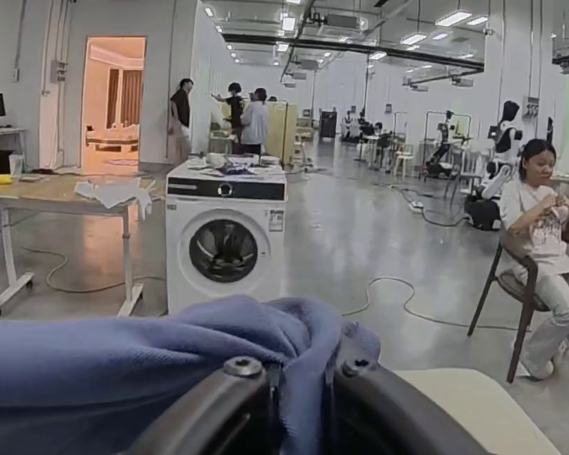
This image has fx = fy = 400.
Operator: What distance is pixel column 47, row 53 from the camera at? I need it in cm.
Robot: Estimated at 548 cm.
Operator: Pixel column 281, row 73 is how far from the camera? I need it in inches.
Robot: Around 289 in.
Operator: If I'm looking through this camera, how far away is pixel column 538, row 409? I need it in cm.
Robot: Close to 153 cm.
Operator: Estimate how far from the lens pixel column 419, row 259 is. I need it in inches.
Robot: Close to 137 in.
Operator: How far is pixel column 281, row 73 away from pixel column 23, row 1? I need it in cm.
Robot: Approximately 497 cm.
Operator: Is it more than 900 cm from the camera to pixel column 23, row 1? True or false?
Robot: false
